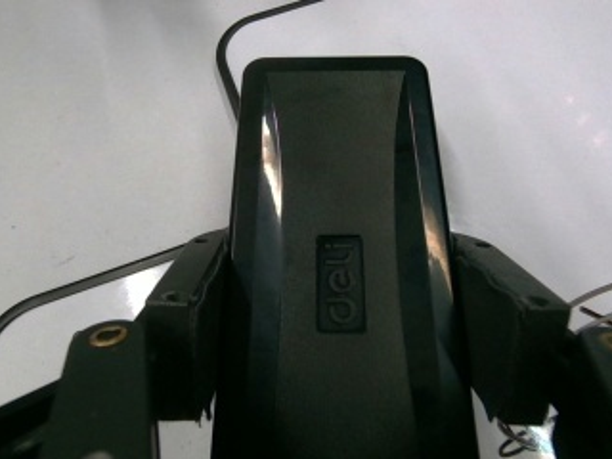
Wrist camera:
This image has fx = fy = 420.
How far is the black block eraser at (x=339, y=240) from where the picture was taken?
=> 7.9 cm
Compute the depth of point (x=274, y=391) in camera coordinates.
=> 6.9 cm
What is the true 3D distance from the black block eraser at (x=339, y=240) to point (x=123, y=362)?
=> 4.2 cm
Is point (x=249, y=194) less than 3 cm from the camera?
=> no
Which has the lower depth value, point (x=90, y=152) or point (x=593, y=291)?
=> point (x=593, y=291)
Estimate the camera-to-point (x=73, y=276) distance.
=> 12.4 cm
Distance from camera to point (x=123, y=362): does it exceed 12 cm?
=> no
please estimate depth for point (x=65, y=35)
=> 16.3 cm
